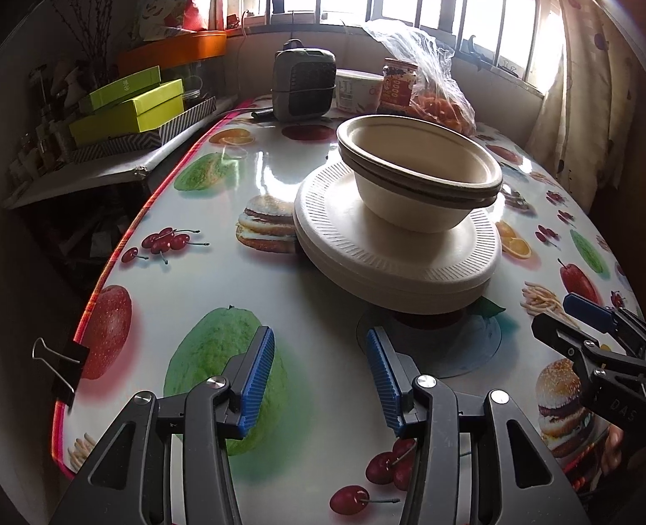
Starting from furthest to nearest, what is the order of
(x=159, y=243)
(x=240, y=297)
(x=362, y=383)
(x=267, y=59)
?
(x=267, y=59) > (x=159, y=243) > (x=240, y=297) > (x=362, y=383)

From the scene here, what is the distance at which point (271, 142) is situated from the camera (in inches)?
12.87

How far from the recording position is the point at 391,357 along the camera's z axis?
91 mm

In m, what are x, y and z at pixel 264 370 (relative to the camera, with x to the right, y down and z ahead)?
(-0.024, 0.045, 0.097)

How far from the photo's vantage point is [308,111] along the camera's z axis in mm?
388

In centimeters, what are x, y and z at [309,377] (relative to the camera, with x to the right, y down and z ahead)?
(-0.7, 6.3, 13.0)

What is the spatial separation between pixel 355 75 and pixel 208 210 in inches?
15.48

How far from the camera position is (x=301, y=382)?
0.128 m

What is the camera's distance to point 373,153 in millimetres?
207

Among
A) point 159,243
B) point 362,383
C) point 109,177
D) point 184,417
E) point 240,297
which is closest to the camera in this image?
point 184,417

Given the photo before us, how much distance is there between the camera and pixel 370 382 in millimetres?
130

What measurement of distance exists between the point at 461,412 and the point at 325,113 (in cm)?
48.4

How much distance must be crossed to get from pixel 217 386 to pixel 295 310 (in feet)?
0.293

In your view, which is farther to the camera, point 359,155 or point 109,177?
point 109,177

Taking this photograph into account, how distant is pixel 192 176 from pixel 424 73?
49.4cm

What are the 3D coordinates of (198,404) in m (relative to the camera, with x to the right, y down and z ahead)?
(-0.037, 0.043, 0.062)

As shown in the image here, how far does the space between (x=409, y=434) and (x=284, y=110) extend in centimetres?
43.7

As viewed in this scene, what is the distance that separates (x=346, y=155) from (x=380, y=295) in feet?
0.299

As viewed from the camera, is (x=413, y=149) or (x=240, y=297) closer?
(x=240, y=297)

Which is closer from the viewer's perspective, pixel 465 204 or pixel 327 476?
pixel 327 476

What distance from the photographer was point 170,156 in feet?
1.262

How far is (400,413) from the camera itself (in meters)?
0.067

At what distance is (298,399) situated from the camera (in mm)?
122
